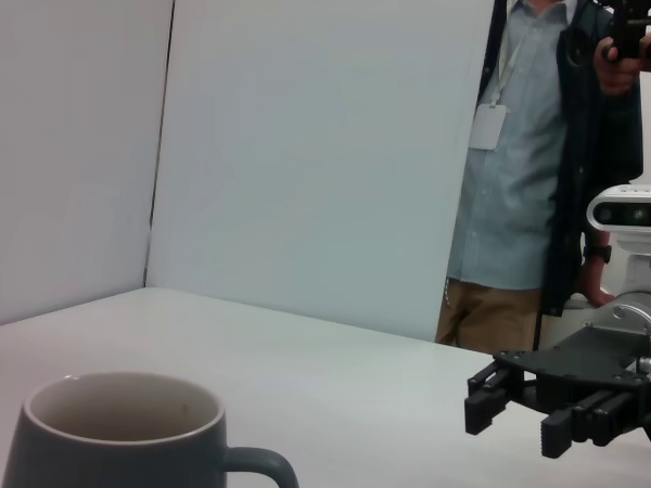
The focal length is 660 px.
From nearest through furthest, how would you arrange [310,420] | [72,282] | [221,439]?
[221,439]
[310,420]
[72,282]

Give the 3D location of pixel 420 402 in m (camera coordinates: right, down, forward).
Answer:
(0.088, 0.147, 0.611)

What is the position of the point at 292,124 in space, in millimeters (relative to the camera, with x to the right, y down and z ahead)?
(-43, -157, 867)

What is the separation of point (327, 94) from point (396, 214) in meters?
0.178

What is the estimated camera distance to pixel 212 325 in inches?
30.38

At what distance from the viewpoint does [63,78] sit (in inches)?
27.44

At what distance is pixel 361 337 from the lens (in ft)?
2.663

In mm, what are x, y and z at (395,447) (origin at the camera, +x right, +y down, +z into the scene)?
(54, 156, 508)

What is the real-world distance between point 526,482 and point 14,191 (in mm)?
528

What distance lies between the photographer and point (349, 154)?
85.5 cm

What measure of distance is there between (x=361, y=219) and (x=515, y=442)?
383mm

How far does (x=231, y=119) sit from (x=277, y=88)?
75 millimetres

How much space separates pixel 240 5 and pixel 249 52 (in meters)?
0.059

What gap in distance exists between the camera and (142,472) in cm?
23.0

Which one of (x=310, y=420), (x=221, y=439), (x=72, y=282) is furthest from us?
(x=72, y=282)

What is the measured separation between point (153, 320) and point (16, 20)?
339 millimetres

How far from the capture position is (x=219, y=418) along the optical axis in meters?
0.261

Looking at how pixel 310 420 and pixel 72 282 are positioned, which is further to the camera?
pixel 72 282

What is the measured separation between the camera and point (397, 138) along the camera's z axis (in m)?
0.840

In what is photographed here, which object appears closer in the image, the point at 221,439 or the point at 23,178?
the point at 221,439

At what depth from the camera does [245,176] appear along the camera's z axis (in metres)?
0.887

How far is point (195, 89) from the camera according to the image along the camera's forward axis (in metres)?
0.889

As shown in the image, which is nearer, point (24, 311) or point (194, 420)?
point (194, 420)
